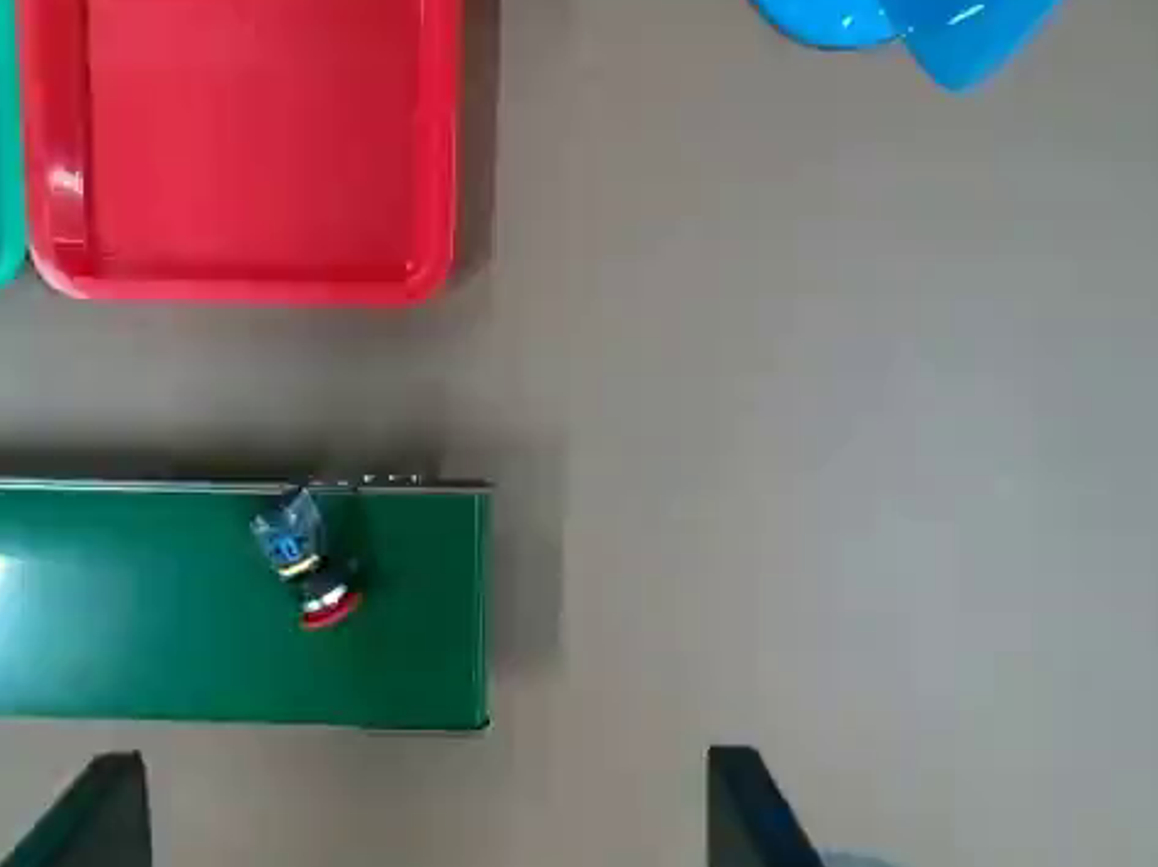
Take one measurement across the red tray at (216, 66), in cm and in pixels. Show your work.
True size: about 25.9 cm
Edge pixels: (23, 66), (456, 66)
Size in pixels = 456 - 23 = 433 px
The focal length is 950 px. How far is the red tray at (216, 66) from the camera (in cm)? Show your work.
Depth = focal length * true size / size in pixels = 950 * 25.9 / 433 = 56.8 cm
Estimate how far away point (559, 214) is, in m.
0.604
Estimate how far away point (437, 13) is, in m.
0.559
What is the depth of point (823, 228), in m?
0.603
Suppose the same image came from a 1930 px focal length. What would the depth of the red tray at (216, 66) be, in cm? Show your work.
Depth = focal length * true size / size in pixels = 1930 * 25.9 / 433 = 115.4 cm
